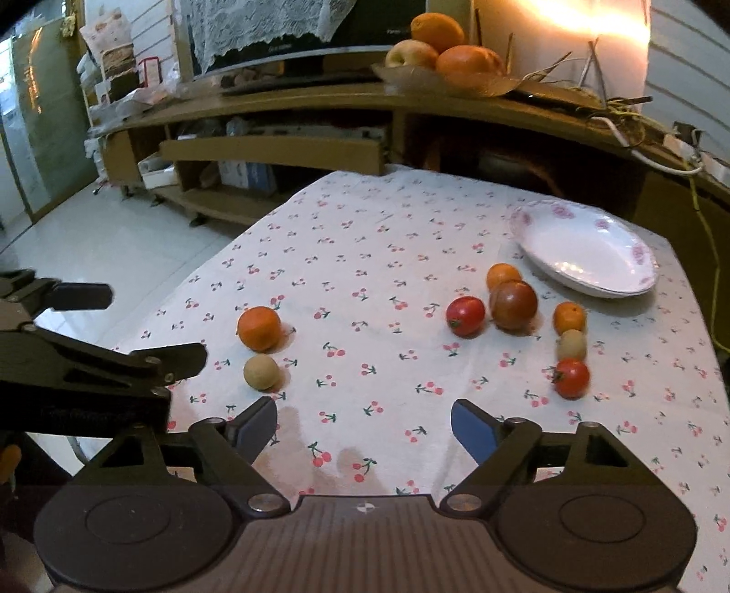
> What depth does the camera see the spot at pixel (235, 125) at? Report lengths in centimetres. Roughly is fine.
Depth: 61 centimetres.
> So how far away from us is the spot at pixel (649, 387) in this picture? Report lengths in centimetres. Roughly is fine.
It's roughly 21 centimetres from the lens.
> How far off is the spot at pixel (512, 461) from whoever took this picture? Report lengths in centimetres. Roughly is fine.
That's 7 centimetres.
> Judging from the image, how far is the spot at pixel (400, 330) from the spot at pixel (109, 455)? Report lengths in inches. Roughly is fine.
I get 9 inches.
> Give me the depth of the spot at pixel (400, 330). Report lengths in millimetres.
I'd say 277 millimetres.
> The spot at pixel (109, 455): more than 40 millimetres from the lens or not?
yep
